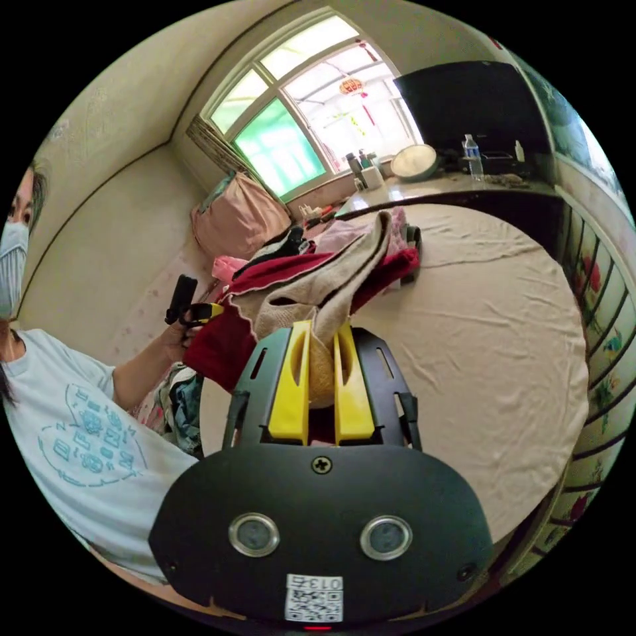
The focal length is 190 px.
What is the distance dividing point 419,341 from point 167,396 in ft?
3.793

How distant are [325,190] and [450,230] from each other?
146.2cm

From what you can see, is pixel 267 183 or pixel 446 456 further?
pixel 267 183

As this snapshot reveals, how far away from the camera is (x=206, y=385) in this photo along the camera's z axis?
698mm

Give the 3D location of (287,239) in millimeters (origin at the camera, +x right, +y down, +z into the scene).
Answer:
(-133, -340, 711)

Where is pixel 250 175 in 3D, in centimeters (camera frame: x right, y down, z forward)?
(-78.8, -167.2, 164.4)

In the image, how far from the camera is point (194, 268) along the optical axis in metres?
2.204

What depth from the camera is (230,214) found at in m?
1.708

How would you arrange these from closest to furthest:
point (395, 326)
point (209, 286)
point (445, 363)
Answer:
point (445, 363) < point (395, 326) < point (209, 286)

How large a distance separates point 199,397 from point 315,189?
6.474 ft

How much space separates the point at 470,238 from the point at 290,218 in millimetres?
2014

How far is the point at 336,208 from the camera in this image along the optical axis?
60.27 inches

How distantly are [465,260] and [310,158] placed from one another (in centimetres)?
195.6

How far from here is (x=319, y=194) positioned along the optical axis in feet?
5.312

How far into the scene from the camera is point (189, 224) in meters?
1.995

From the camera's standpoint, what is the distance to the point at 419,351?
0.367m

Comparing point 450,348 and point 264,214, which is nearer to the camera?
point 450,348

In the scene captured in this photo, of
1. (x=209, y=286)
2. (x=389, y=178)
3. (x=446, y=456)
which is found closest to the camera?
(x=446, y=456)

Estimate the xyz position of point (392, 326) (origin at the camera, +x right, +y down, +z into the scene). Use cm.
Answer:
(18.1, 1.1, 43.9)

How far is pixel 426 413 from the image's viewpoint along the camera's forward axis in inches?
11.18

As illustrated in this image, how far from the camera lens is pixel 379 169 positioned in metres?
1.108

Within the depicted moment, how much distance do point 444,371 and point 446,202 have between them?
34.86 inches

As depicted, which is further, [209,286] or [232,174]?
[209,286]
